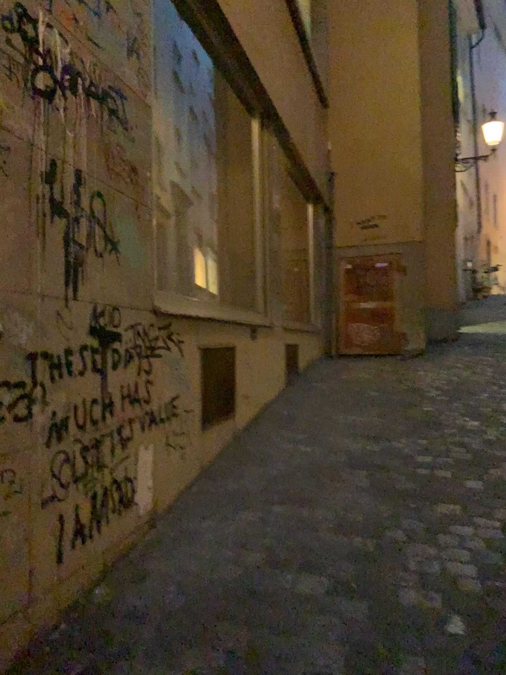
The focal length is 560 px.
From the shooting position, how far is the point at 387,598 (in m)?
1.66

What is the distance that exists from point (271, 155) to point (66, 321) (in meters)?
3.14

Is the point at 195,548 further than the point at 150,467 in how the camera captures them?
No

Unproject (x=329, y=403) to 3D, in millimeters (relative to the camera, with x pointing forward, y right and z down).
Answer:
(4156, 573, 542)

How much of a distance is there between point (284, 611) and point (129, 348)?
39.4 inches

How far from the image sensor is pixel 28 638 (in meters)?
1.47

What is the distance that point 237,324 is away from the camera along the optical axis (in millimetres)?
3320

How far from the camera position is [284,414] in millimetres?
3934

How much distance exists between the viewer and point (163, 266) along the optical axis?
2342 mm

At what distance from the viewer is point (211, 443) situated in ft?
9.36

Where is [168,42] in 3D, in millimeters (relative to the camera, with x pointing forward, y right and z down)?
(3002, -444, -1536)

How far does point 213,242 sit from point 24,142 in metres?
2.36

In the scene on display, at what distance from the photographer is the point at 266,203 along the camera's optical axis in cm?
430

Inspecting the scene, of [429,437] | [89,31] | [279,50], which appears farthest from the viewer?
[279,50]

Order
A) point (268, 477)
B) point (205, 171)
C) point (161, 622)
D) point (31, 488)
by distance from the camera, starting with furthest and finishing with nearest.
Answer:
point (205, 171)
point (268, 477)
point (161, 622)
point (31, 488)

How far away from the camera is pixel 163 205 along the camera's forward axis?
2338 millimetres

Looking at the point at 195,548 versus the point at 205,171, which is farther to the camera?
the point at 205,171

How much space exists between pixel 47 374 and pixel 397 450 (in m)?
2.06

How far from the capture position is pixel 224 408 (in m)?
3.06

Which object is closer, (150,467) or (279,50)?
(150,467)

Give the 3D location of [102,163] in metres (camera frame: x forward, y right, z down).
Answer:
(1.86, -0.49, -0.55)

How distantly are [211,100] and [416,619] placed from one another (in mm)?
3295

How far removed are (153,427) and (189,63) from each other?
2279 mm
